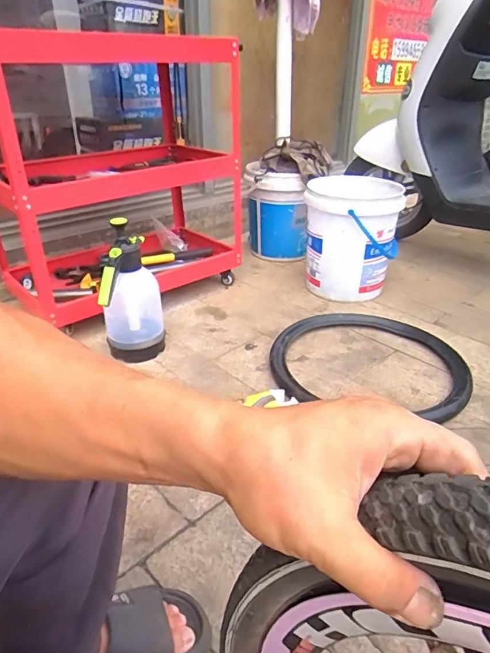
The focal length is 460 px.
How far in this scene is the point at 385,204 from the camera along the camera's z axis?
1.270 meters

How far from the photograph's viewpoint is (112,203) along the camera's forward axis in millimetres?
1502

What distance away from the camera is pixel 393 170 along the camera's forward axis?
1598 mm

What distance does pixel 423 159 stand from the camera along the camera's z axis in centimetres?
149.1

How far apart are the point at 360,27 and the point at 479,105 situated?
827 millimetres

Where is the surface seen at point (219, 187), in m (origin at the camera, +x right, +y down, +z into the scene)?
(-0.097, -0.535, 1.754)

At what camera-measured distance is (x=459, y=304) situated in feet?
4.572

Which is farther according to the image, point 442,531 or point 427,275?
point 427,275

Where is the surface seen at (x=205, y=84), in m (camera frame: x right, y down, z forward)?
(-0.127, -0.781, 1.468)

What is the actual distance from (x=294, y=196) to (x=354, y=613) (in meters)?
1.405

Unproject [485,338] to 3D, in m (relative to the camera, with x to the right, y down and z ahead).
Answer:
(0.660, 0.031, 1.255)

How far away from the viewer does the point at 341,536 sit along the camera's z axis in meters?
0.173

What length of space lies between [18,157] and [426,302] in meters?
1.152

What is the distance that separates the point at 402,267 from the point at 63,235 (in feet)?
3.794

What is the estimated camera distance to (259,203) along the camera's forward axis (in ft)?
5.182

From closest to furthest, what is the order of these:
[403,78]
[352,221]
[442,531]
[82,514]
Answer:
[442,531], [82,514], [352,221], [403,78]

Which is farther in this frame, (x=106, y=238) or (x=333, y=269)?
(x=106, y=238)

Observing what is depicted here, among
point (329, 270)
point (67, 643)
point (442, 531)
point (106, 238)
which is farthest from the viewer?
point (106, 238)

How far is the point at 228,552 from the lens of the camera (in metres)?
0.694

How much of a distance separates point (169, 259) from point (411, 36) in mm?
1817

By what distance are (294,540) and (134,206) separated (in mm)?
1553

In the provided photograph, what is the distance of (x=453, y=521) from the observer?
161 millimetres

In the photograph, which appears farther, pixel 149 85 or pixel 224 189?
pixel 224 189
